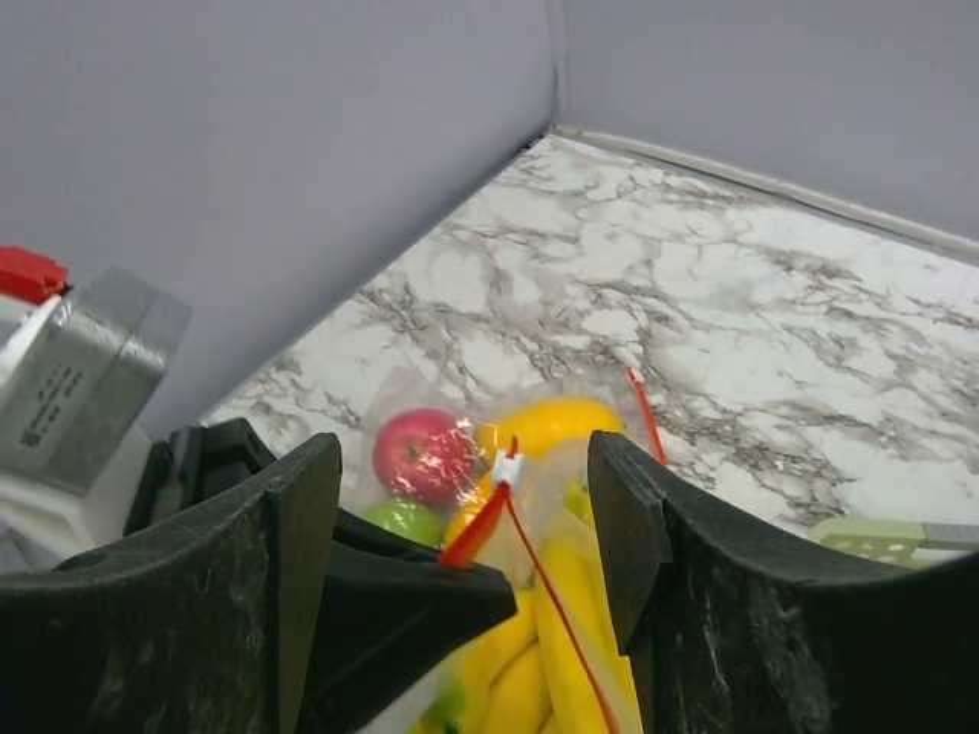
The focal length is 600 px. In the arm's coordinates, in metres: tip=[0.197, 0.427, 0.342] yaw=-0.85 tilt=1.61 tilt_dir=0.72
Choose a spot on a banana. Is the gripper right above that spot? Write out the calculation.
Banana: pixel (517, 695)
Where the gripper would land: (547, 677)
Gap right in the image ≈ -0.015 m
Gap up in the image ≈ -0.007 m
Image right, in the arm's axes = (cos(yaw), sin(yaw)) = (cos(-0.85), sin(-0.85)) = (0.660, -0.751)
Image up, in the arm's axes = (-sin(yaw), cos(yaw)) = (0.751, 0.660)
Move = gap right * image right + gap up * image up = -0.015 * (0.660, -0.751) + (-0.007) * (0.751, 0.660) = (-0.015, 0.007) m
New position = tip + move = (0.197, 0.427) + (-0.015, 0.007) = (0.182, 0.434) m
Distance to move = sqrt((-0.015)^2 + 0.007^2) = 0.017 m
Lined up (within 0.02 m)? 0.017 < 0.02, so yes
